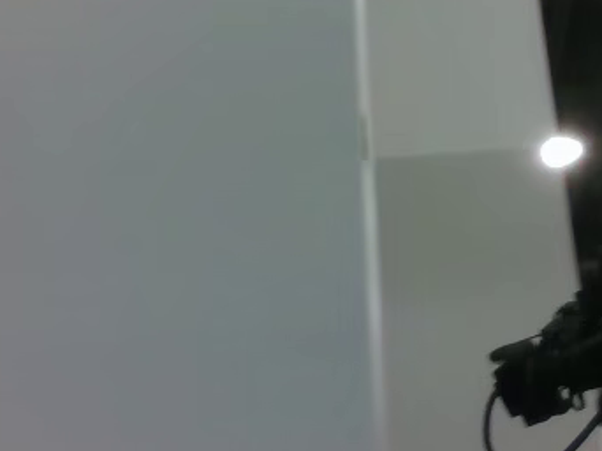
Q1. What's the distance from my viewpoint to the spot at (331,330)? Use a full sentence.
A1. Judging by eye, the spot at (331,330) is 0.854 m from the camera.

Q2. Guess how far the spot at (271,2) is from the lens. Use a full sentence.
A2. From the lens, the spot at (271,2) is about 1.003 m away.

Q3. How far does the camera sit from the spot at (39,55)? Use a full sentence.
A3. The spot at (39,55) lies at roughly 1.000 m from the camera.

Q4. Range to the spot at (81,416)? Use a full sentence.
A4. The distance from the camera to the spot at (81,416) is 0.845 m.

Q5. For this image, determine the depth of the spot at (453,233). Use a full sentence.
A5. From the viewpoint of this photo, the spot at (453,233) is 1.979 m away.

Q6. Need depth of the spot at (407,215) from the camera. Use a full sentence.
A6. The distance between the lens and the spot at (407,215) is 2.010 m.

